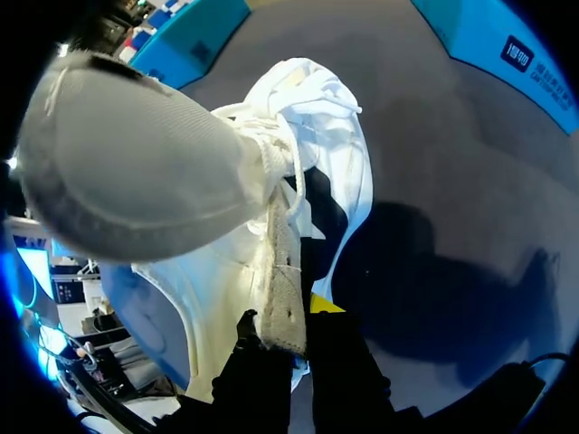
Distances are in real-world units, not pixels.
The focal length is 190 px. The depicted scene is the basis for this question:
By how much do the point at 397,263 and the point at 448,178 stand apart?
0.09 metres

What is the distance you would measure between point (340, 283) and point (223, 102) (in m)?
0.27

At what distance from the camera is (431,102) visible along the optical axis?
134mm

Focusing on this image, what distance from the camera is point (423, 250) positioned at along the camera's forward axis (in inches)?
5.27

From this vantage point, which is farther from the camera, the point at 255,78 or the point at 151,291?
the point at 151,291

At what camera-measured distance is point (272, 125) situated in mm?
91

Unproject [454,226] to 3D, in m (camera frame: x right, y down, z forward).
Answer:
(0.131, 0.004, 0.125)

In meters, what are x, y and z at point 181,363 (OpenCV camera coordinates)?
(-0.217, 0.255, 0.218)

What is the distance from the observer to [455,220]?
0.12m

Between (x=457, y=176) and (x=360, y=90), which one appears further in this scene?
(x=360, y=90)

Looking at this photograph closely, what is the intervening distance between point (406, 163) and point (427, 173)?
21 millimetres

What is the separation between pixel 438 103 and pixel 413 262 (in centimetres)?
16.6

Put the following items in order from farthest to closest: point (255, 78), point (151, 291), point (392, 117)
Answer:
1. point (151, 291)
2. point (255, 78)
3. point (392, 117)

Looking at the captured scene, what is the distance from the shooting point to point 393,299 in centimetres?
13.8

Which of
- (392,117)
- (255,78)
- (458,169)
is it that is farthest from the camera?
(255,78)

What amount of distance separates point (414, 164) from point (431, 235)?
63 millimetres

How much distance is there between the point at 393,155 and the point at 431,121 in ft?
0.20

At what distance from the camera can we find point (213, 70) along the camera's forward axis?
239mm

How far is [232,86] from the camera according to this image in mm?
214

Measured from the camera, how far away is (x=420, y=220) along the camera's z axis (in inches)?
5.38

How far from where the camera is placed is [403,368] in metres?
0.12

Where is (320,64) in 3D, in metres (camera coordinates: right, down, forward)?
(0.023, -0.195, 0.175)

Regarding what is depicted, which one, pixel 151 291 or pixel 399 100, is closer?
pixel 399 100
